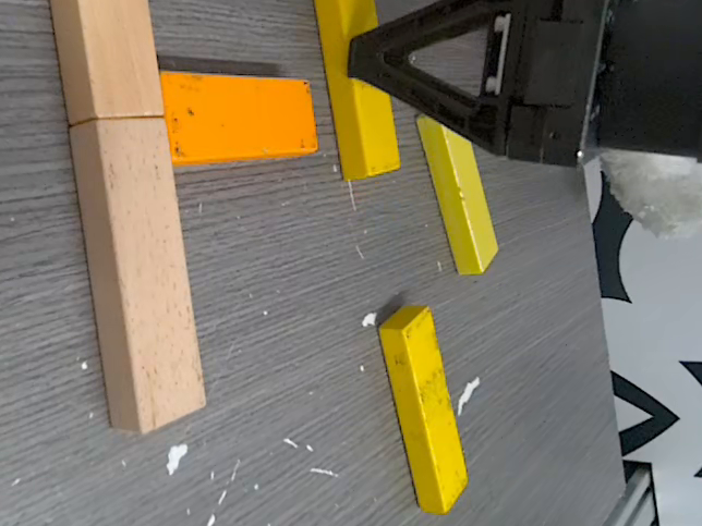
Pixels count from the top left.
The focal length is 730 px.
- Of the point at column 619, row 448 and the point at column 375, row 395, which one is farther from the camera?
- The point at column 619, row 448
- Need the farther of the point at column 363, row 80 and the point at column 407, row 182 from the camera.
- The point at column 407, row 182
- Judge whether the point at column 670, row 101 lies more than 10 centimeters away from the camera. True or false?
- True
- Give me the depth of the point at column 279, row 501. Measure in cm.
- 29.2 centimeters
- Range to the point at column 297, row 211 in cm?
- 31.6 centimeters
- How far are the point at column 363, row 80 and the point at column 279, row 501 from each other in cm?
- 16.9 centimeters
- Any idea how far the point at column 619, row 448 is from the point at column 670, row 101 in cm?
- 48.3 centimeters
